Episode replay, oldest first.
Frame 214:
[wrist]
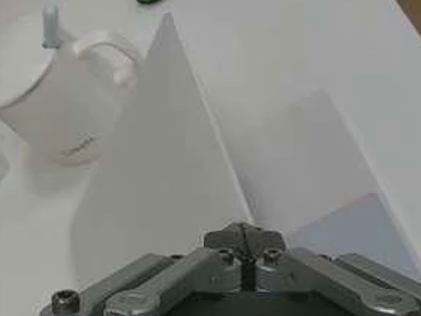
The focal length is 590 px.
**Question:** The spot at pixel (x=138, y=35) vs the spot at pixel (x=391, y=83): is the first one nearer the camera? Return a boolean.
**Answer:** false

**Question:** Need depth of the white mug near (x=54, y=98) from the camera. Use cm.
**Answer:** 42.3 centimeters

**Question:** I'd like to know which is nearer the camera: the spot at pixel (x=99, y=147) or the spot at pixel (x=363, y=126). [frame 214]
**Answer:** the spot at pixel (x=363, y=126)

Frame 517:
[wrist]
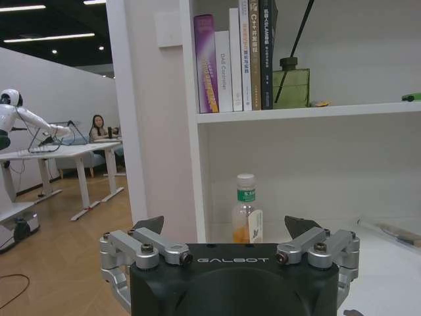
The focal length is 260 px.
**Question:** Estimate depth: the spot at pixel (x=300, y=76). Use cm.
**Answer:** 60.4 centimeters

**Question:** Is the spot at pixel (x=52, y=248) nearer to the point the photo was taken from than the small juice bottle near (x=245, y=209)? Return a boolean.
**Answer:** false

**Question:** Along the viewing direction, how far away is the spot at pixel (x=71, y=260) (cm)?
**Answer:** 206.7 centimeters

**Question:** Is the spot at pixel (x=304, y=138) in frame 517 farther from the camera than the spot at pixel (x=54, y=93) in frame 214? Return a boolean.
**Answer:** true

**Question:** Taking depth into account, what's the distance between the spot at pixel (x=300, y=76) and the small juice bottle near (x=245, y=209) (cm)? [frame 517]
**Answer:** 33.4 centimeters

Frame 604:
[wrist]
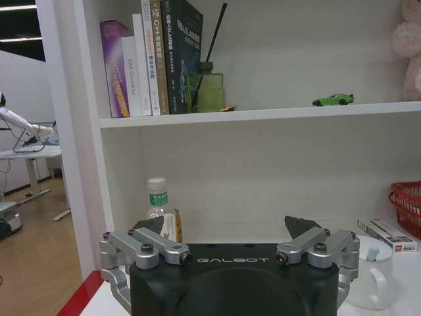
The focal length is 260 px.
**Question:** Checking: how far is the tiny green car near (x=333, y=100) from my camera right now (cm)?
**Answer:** 54.2 centimeters

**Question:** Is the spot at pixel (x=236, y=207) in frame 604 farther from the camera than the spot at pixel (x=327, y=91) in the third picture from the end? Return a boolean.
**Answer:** true

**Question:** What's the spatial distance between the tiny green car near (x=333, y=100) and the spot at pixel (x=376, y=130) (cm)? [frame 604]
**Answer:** 28.0 centimeters

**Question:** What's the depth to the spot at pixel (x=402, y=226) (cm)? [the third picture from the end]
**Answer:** 33.9 centimeters

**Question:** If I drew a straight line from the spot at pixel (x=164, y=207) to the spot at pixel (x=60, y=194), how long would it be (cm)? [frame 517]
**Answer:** 371.7 centimeters

